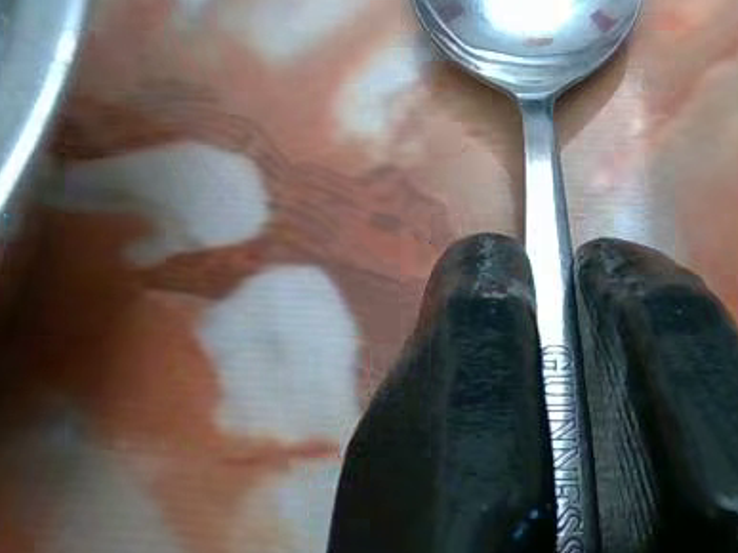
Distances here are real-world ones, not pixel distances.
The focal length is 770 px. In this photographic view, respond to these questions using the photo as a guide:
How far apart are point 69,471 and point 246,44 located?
3.00 inches

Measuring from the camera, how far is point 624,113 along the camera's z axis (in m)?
0.122

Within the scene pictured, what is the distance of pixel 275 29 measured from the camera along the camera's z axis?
13.7 cm

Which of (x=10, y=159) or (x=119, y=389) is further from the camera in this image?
(x=119, y=389)

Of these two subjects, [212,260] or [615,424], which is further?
[212,260]

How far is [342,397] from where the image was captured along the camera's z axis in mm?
100

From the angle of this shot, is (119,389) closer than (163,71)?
Yes

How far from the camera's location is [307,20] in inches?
5.39

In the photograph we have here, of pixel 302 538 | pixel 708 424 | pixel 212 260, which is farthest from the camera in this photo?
pixel 212 260

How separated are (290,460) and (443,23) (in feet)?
0.235

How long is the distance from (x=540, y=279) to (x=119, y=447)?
2.25 inches

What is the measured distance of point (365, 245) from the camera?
0.112 metres

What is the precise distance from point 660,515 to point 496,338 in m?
0.021

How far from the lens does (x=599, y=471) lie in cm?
7.4

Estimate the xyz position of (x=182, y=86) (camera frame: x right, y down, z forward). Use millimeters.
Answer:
(-31, -32, 132)

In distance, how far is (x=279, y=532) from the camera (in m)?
0.092

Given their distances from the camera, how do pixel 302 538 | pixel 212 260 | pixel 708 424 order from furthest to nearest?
pixel 212 260, pixel 302 538, pixel 708 424

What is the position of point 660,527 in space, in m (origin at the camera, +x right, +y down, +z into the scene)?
(0.023, 0.020, 0.059)

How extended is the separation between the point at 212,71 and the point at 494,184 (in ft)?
0.175

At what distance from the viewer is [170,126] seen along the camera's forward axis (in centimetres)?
12.8

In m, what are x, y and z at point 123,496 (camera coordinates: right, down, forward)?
(-0.030, 0.027, 0.096)

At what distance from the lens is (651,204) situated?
0.113 metres

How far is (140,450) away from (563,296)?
57mm
